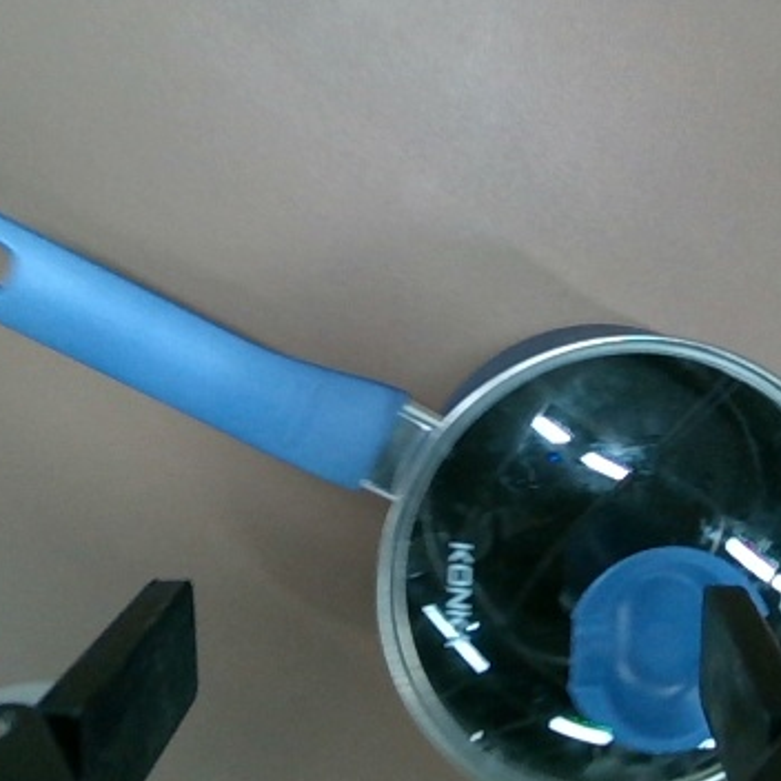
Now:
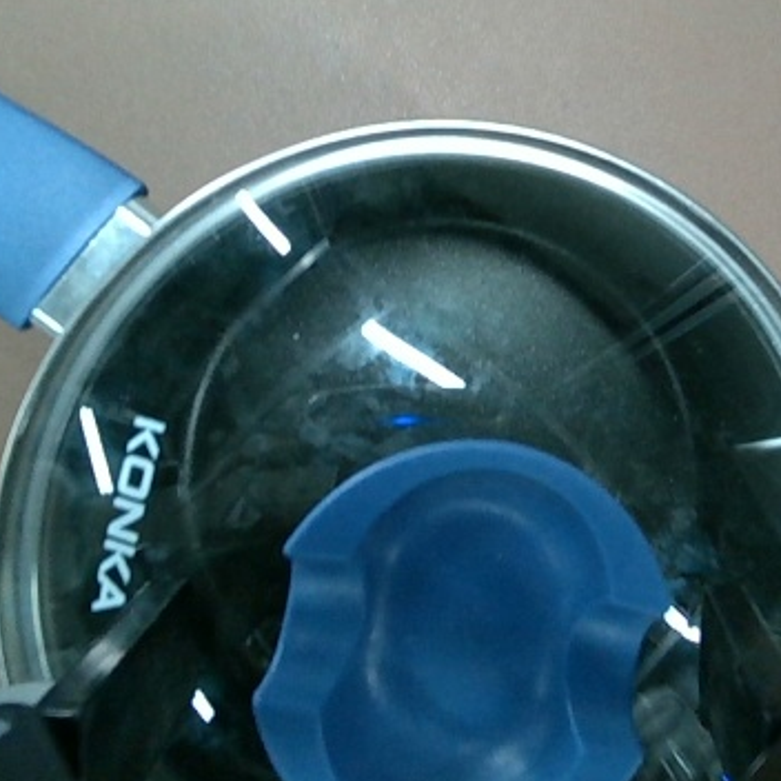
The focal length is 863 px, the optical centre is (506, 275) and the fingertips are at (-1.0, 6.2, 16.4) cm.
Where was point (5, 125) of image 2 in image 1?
[335, 385]
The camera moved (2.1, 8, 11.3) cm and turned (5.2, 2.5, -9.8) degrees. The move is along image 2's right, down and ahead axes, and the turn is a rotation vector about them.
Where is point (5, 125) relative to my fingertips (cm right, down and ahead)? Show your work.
Same point in image 1: (335, 385)
Lens distortion: small
With the camera's turn undone = (335, 385) rotated by (-5.2, -2.5, 9.8) degrees = (269, 432)
Disparity in y = 432 - 125 = 307 px
Pixels from centre = 432 - 275 = 157 px
Depth = (focal length * move down - pixels from centre * move ahead) / disparity = (863 * 8 - 157 * 11.3) / 307 = (6904 - 1774.1) / 307 = 5129.9 / 307 = 16.7 cm
Right of the camera = (x - centre x) * depth / focal length = (5 - 506) * 16.7 / 863 = -9.7 cm
Down from the camera = (y - centre y) * depth / focal length = (125 - 275) * 16.7 / 863 = -2.9 cm
Offset = (right, down, depth) - fingertips = (-9.7, -2.9, 16.7) - (-1.0, 6.2, 16.4) = (-8.7, -9.1, 0.3) cm
Would the fingertips close on that exact spot? no
